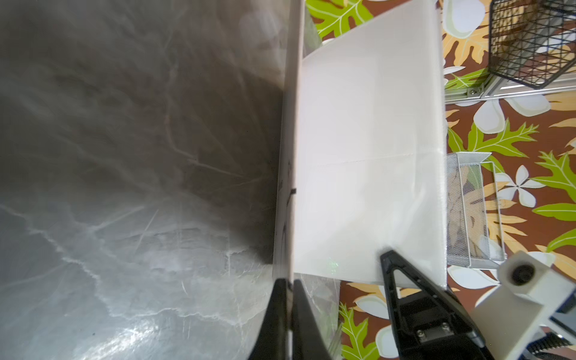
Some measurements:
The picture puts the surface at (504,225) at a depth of 21.7 inches.
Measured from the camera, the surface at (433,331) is 6.8 inches away.
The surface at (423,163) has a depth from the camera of 7.1 inches.
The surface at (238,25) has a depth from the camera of 8.1 inches.
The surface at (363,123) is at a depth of 8.1 inches.
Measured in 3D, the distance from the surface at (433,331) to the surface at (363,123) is 7.2 inches.
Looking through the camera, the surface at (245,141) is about 8.6 inches away.
